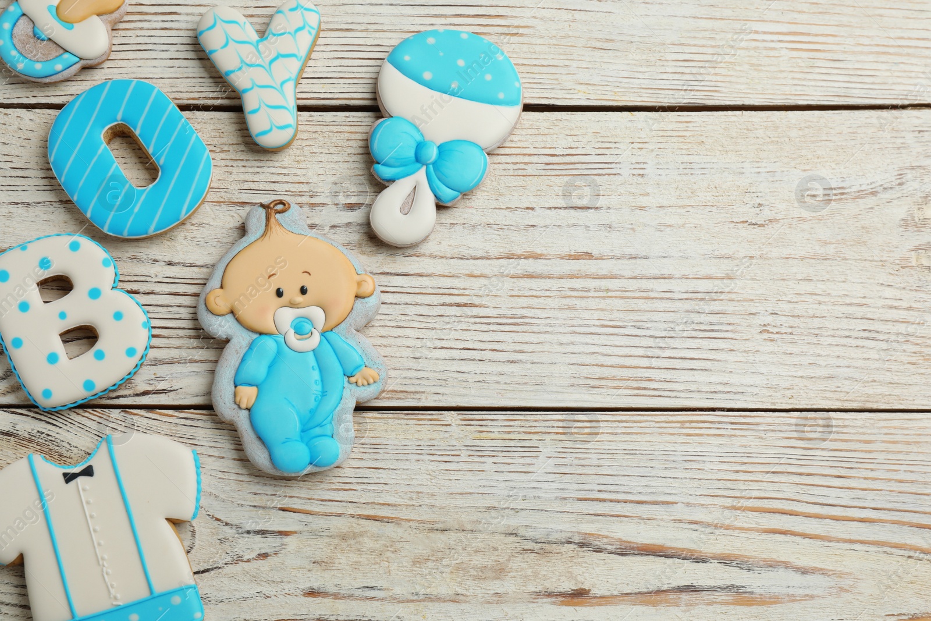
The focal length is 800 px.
[request] For this image, determine the depth of the baby outfit cookie near (291, 341). Give it in meters. Round it.
[reply] 0.31
[request] how far apart the letter o cookie near (105, 171) and the blue bow on rattle near (422, 153)
Give it in meters. Round it.
[reply] 0.13
[request] Work out how far the surface at (558, 528) is from the camera's viewpoint. Give it in meters. Round it.
[reply] 0.32
[request] What's the distance from my viewpoint to the letter o cookie near (105, 171) (meters)? Round it.
[reply] 0.32
[request] How far away from the viewer does the blue bow on rattle sit (meters)? Round it.
[reply] 0.32
[request] how far is it the surface at (558, 528) to the baby outfit cookie near (291, 341)
Give it in meters. Round it.
[reply] 0.13
